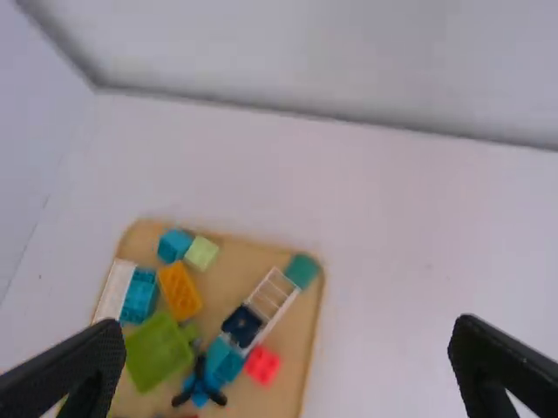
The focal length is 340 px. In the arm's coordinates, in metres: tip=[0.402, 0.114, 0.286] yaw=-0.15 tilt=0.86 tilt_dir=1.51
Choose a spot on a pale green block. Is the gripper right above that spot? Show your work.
Pale green block: pixel (202, 252)
Where the gripper would land: (315, 351)
Gap right in the picture ~ -0.130 m
Gap up in the picture ~ 0.111 m
Picture right, in the arm's axes = (cos(yaw), sin(yaw)) = (cos(-0.15), sin(-0.15)) = (0.989, -0.149)
Picture up, in the arm's axes = (-sin(yaw), cos(yaw)) = (0.149, 0.989)
Move = gap right * picture right + gap up * picture up = -0.130 * (0.989, -0.149) + 0.111 * (0.149, 0.989) = (-0.112, 0.129) m
New position = tip + move = (0.402, 0.114) + (-0.112, 0.129) = (0.290, 0.243) m
Length of the move = sqrt((-0.112)**2 + 0.129**2) = 0.171 m
Lined up (within 0.02 m)? 0.171 >= 0.02, so no
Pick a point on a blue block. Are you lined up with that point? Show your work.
Blue block: pixel (175, 243)
Where the gripper would land: (315, 351)
Gap right in the picture ~ -0.163 m
Gap up in the picture ~ 0.122 m
Picture right, in the arm's axes = (cos(yaw), sin(yaw)) = (cos(-0.15), sin(-0.15)) = (0.989, -0.149)
Picture up, in the arm's axes = (-sin(yaw), cos(yaw)) = (0.149, 0.989)
Move = gap right * picture right + gap up * picture up = -0.163 * (0.989, -0.149) + 0.122 * (0.149, 0.989) = (-0.143, 0.145) m
New position = tip + move = (0.402, 0.114) + (-0.143, 0.145) = (0.259, 0.259) m
Length of the move = sqrt((-0.143)**2 + 0.145**2) = 0.204 m
Lined up (within 0.02 m)? 0.204 >= 0.02, so no
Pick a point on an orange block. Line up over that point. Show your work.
Orange block: pixel (179, 291)
Where the gripper would land: (315, 351)
Gap right in the picture ~ -0.156 m
Gap up in the picture ~ 0.065 m
Picture right, in the arm's axes = (cos(yaw), sin(yaw)) = (cos(-0.15), sin(-0.15)) = (0.989, -0.149)
Picture up, in the arm's axes = (-sin(yaw), cos(yaw)) = (0.149, 0.989)
Move = gap right * picture right + gap up * picture up = -0.156 * (0.989, -0.149) + 0.065 * (0.149, 0.989) = (-0.145, 0.088) m
New position = tip + move = (0.402, 0.114) + (-0.145, 0.088) = (0.257, 0.202) m
Length of the move = sqrt((-0.145)**2 + 0.088**2) = 0.170 m
Lined up already (within 0.02 m)? 0.170 >= 0.02, so no
